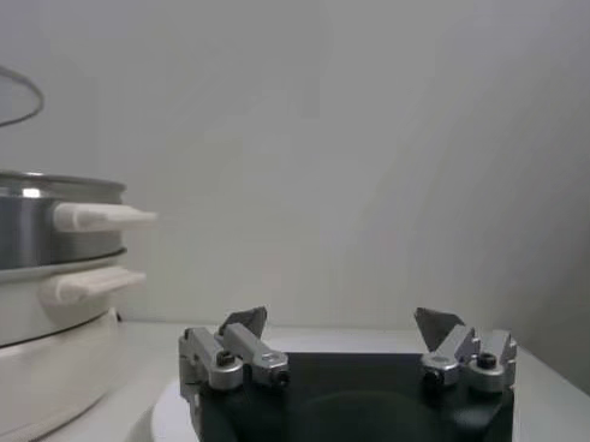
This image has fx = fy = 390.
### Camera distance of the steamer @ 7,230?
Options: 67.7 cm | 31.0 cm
31.0 cm

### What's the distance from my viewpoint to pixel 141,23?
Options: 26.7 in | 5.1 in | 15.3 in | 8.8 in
26.7 in

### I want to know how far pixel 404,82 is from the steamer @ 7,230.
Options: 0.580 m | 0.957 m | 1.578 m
0.580 m

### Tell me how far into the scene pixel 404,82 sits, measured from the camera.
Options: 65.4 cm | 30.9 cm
65.4 cm

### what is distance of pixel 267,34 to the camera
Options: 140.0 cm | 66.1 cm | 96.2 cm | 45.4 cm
66.1 cm

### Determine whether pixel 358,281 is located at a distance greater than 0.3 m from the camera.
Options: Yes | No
Yes

